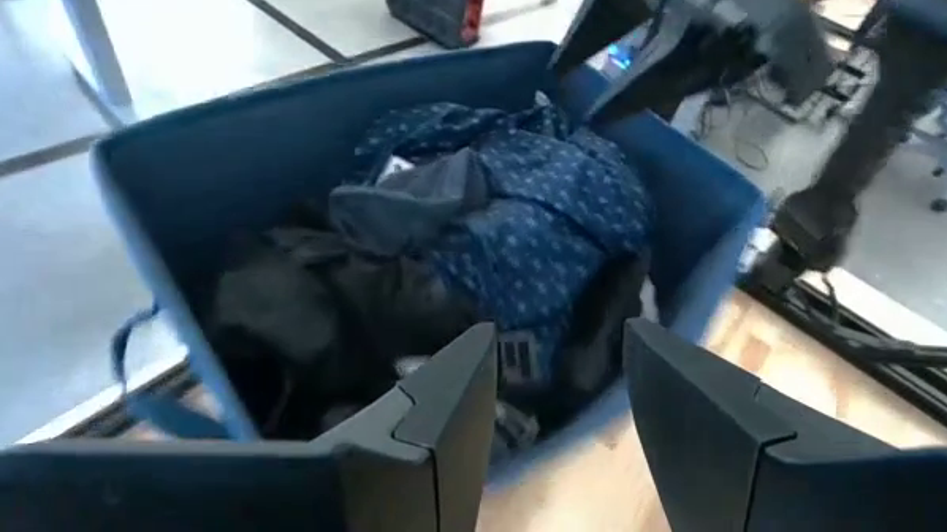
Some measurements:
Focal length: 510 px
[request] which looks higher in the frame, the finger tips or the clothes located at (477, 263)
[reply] the clothes located at (477, 263)
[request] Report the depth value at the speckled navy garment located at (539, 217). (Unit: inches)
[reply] 13.9 in
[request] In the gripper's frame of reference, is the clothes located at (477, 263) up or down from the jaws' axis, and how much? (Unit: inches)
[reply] 2.5 in down
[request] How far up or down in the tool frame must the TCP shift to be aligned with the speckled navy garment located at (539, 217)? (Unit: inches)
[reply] 1.7 in down
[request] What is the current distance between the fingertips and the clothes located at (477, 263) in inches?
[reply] 8.8 in
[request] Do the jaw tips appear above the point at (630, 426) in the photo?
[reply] yes
